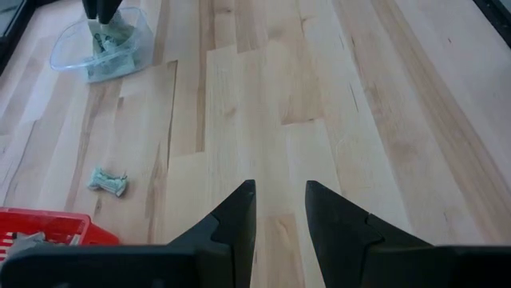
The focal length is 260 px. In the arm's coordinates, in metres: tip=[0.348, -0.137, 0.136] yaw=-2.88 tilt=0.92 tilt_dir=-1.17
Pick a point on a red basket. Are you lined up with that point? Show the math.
Red basket: at (61, 225)
Where the gripper would land if it went straight down: (299, 248)
Error right in the picture ≈ -0.215 m
Error up in the picture ≈ 0.021 m
Picture right, in the arm's axes = (cos(yaw), sin(yaw)) = (cos(-2.88), sin(-2.88)) = (-0.966, -0.259)
Picture up, in the arm's axes = (-sin(yaw), cos(yaw)) = (0.259, -0.966)
Move = error right × picture right + error up × picture up = -0.215 × (-0.966, -0.259) + 0.021 × (0.259, -0.966) = (0.213, 0.035) m
New position = tip + move = (0.348, -0.137) + (0.213, 0.035) = (0.561, -0.102) m
Distance to move = √(0.213² + 0.035²) = 0.216 m
Lined up (within 0.02 m)? 0.216 ≥ 0.02, so no
